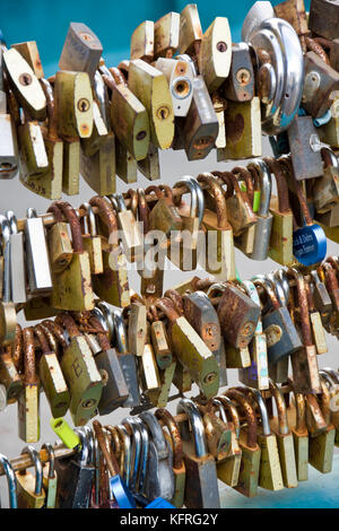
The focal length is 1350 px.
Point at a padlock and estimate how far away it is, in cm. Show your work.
Pixel: (307, 348)
Edges: (297, 270), (307, 392)
Span in the image = sqrt((307 - 297)**2 + (392 - 270)**2) = 122 px
Actual span ~ 8.5 cm
Distance = focal length * actual span / span in the image = 1350 * 8.5 / 122 = 94.1 cm
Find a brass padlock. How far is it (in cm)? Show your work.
Pixel: (29, 393)
Edges: (29, 328), (29, 442)
Span in the image = 442 - 328 = 114 px
Actual span ~ 7.1 cm
Distance = focal length * actual span / span in the image = 1350 * 7.1 / 114 = 84.1 cm
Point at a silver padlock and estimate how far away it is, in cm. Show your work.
Pixel: (262, 212)
Edges: (261, 260), (263, 162)
Span in the image = sqrt((263 - 261)**2 + (260 - 162)**2) = 98 px
Actual span ~ 6.6 cm
Distance = focal length * actual span / span in the image = 1350 * 6.6 / 98 = 90.9 cm
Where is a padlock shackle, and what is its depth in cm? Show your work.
Pixel: (302, 305)
Edges: (294, 268), (310, 345)
Span in the image = sqrt((310 - 294)**2 + (345 - 268)**2) = 79 px
Actual span ~ 5.5 cm
Distance = focal length * actual span / span in the image = 1350 * 5.5 / 79 = 94.0 cm
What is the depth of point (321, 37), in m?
0.882
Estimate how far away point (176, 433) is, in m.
0.925
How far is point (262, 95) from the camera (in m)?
0.848
